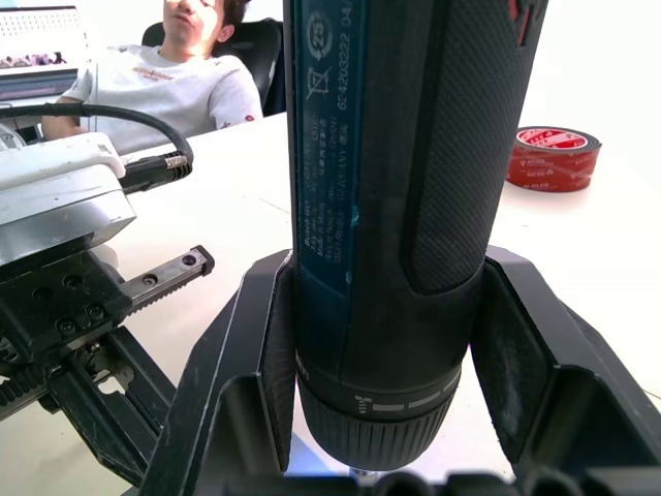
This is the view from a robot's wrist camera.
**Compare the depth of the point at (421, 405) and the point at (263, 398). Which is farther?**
the point at (421, 405)

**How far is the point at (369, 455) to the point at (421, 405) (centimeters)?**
around 1.9 centimeters

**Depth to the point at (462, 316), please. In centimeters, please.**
around 7.3 centimeters

